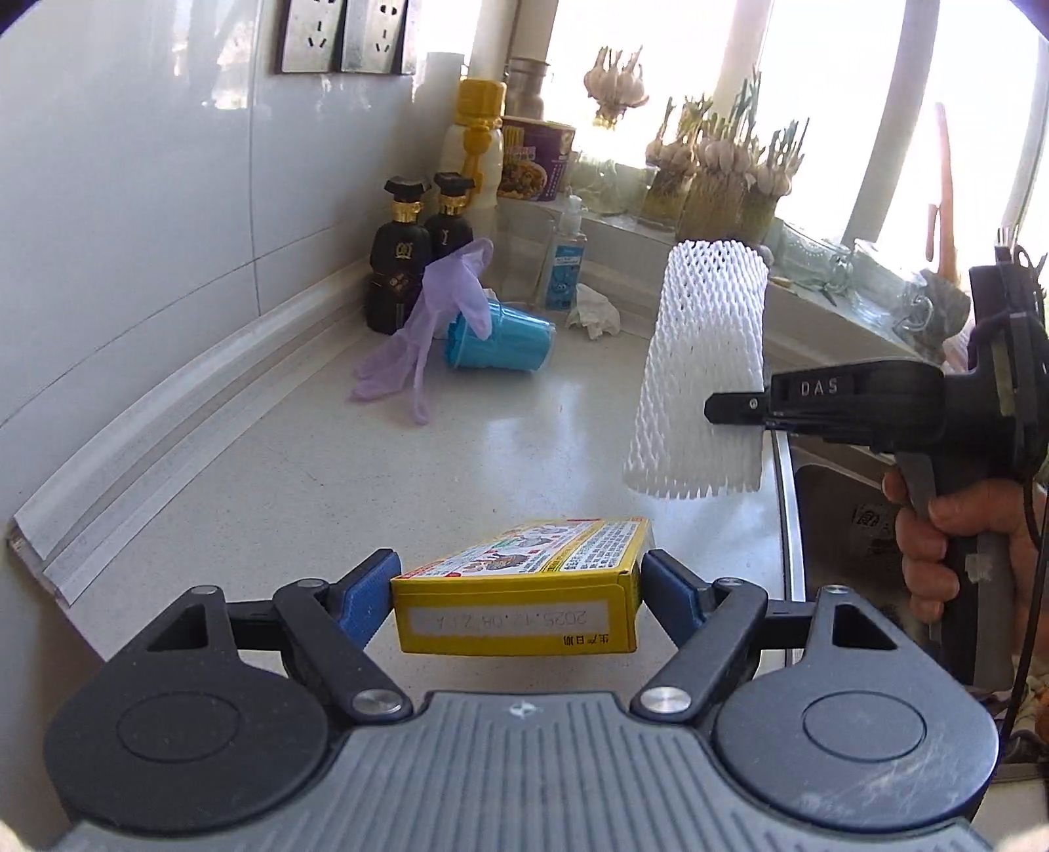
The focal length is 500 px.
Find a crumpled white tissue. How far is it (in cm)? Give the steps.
Pixel: (593, 311)
Opposite edges: (574, 304), (619, 329)
Apparent span = √((619 − 574)² + (329 − 304)²) = 51 px
True span ≈ 4.9 cm
Depth = focal length × true span / apparent span = 500 × 4.9 / 51 = 48.0 cm
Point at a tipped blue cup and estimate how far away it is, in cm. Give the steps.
Pixel: (504, 338)
Opposite edges: (447, 330), (552, 336)
Apparent span = √((552 − 447)² + (336 − 330)²) = 105 px
True span ≈ 7.8 cm
Depth = focal length × true span / apparent span = 500 × 7.8 / 105 = 37.1 cm
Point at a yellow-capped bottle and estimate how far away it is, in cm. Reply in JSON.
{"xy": [475, 143], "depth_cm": 36.0}
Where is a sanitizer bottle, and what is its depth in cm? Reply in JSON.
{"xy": [564, 263], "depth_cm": 44.1}
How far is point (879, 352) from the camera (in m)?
0.408
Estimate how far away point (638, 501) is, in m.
0.313
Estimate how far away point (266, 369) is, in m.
0.312
